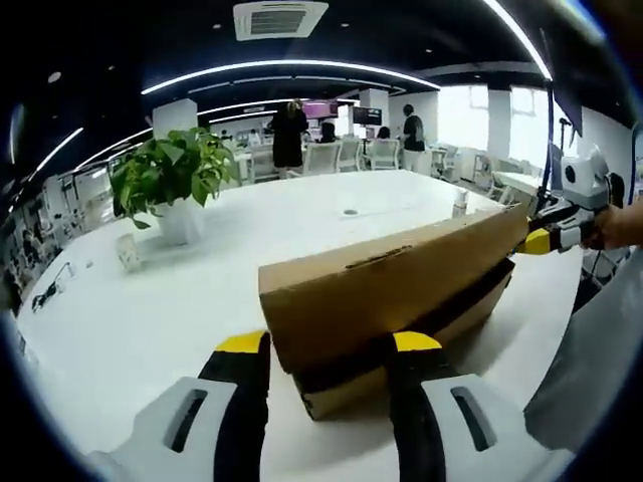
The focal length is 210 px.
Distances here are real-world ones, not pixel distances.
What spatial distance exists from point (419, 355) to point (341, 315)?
0.04m

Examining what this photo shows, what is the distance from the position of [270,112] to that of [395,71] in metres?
3.92

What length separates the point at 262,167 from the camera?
9.697 ft

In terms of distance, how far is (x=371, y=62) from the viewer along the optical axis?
3.58 m

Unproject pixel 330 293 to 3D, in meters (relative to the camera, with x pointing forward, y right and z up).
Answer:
(0.084, 0.000, -0.022)

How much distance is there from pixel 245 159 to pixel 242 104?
385.6 cm

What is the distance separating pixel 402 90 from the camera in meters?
5.28

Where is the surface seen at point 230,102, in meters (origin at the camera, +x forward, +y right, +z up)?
(4.930, -2.970, 4.084)

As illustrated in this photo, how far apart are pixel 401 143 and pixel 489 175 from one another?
241.2cm

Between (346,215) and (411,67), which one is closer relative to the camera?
(346,215)

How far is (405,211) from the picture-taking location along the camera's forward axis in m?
0.61

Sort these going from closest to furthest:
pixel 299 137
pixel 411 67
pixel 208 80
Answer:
pixel 299 137
pixel 208 80
pixel 411 67

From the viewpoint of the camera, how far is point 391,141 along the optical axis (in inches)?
124.39

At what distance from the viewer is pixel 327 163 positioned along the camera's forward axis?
7.235ft

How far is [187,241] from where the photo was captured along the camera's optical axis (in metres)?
0.48

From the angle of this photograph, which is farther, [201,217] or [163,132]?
[163,132]

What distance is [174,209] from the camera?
0.41 metres

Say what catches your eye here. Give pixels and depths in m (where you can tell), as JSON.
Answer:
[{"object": "small cup", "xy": [128, 251]}, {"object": "white table", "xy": [131, 321]}, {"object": "brown cardboard shoe box", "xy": [392, 291], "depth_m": 0.098}, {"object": "potted plant", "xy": [171, 176], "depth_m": 0.355}]
